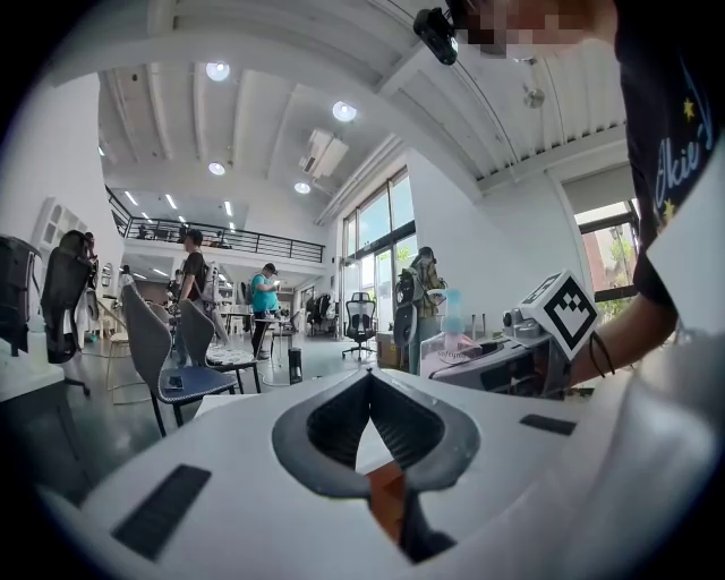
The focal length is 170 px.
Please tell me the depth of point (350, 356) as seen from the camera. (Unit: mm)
about 2879 mm

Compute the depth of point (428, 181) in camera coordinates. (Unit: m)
about 2.776 m

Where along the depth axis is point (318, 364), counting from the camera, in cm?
about 235.2 cm

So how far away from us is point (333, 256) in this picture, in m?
about 5.791 m

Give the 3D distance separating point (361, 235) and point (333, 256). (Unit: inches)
about 52.1 in

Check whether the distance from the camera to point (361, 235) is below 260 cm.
no

